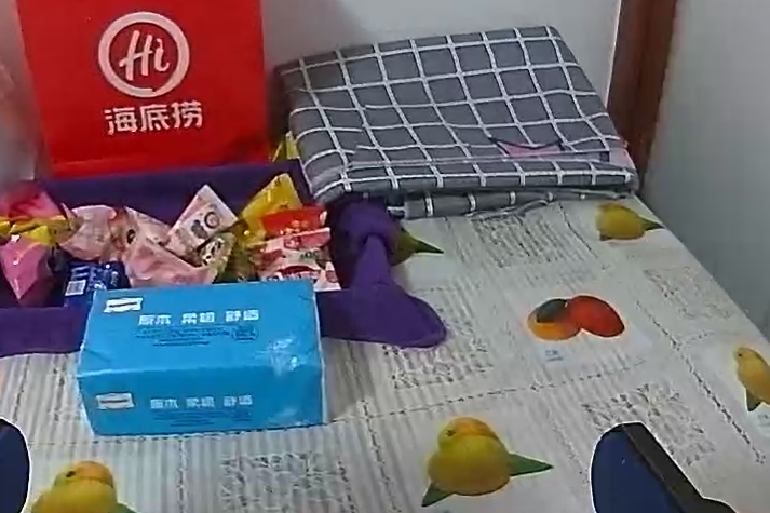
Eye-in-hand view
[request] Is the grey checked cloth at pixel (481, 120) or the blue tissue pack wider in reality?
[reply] The grey checked cloth.
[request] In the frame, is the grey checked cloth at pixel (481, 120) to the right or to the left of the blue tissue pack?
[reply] Right.
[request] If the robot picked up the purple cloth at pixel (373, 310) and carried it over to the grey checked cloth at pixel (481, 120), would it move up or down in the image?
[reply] Up.
